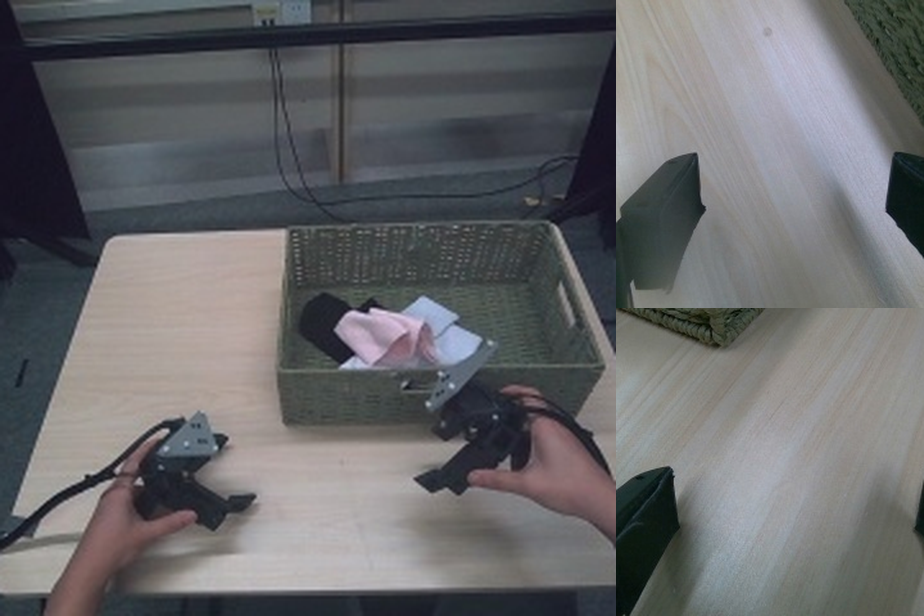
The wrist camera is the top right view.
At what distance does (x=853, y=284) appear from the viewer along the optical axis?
0.476 feet

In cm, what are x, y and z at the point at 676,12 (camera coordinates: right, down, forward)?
(-6.5, -9.8, 19.2)

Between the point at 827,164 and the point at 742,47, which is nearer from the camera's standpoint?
the point at 827,164

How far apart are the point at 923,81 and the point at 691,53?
0.139 meters

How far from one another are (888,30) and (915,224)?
10.4 centimetres

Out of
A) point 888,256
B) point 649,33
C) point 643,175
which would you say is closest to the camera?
point 888,256

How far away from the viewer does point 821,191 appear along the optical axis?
15.6cm

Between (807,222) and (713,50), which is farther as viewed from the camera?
(713,50)

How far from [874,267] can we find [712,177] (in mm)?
102

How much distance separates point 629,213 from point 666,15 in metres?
0.171

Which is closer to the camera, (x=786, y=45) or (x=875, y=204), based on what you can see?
(x=875, y=204)

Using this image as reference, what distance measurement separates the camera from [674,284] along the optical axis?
0.516 ft

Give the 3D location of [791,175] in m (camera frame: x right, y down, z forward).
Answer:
(0.012, 0.013, 0.160)

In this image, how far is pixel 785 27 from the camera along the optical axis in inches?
7.01

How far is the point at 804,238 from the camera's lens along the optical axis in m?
0.153

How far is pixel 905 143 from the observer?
15.4 cm

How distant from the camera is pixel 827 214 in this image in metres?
0.153

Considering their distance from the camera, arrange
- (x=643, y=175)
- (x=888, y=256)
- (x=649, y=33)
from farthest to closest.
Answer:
(x=649, y=33)
(x=643, y=175)
(x=888, y=256)

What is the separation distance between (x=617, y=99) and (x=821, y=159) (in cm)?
13.8

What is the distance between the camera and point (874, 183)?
15.3cm

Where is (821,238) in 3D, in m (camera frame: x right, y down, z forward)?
(0.028, 0.046, 0.151)

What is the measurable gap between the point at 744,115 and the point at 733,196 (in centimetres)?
4.9

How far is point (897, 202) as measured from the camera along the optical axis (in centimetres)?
9.4
